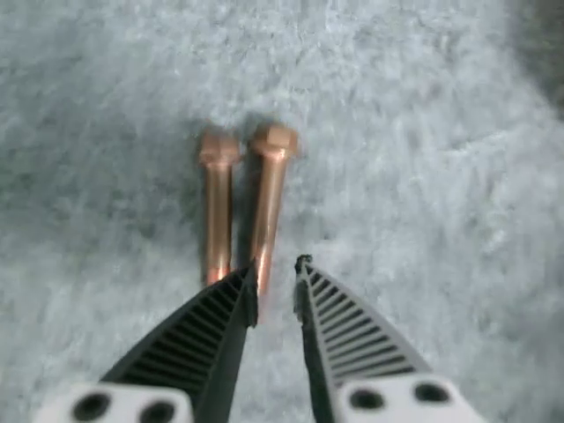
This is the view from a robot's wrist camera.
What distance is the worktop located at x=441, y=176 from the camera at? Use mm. 156 millimetres from the camera.
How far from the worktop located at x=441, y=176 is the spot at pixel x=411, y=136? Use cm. Around 2.0 centimetres.
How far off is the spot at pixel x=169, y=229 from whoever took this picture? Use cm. Around 15.4 centimetres.
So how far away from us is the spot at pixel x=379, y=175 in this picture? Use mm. The camera is 155 millimetres from the spot at pixel x=379, y=175.
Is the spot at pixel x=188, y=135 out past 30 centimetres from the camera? nope
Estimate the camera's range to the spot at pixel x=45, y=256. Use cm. Roughly 15.3 centimetres from the viewpoint.
